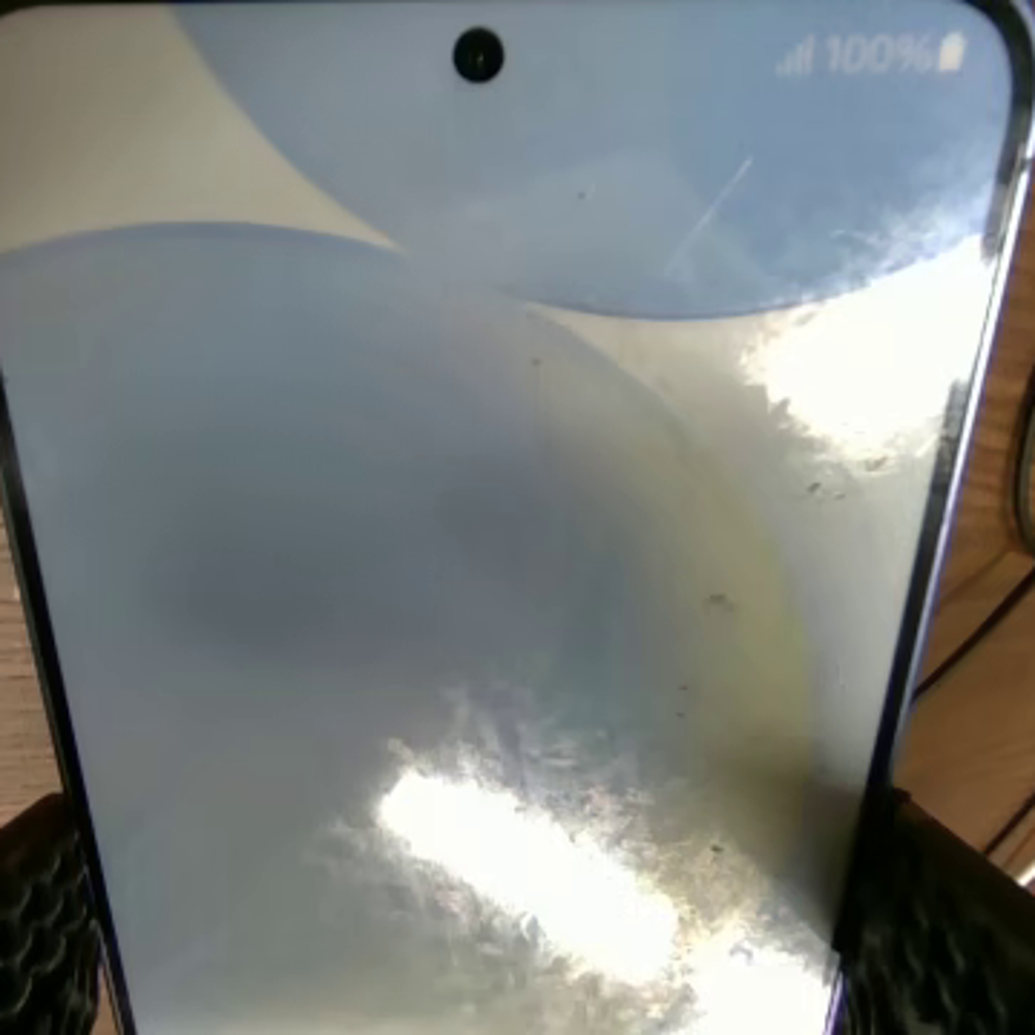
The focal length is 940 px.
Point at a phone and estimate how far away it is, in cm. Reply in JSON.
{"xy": [481, 291], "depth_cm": 6.9}
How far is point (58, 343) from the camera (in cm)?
7.0
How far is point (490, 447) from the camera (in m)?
0.07
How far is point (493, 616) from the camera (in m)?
0.08
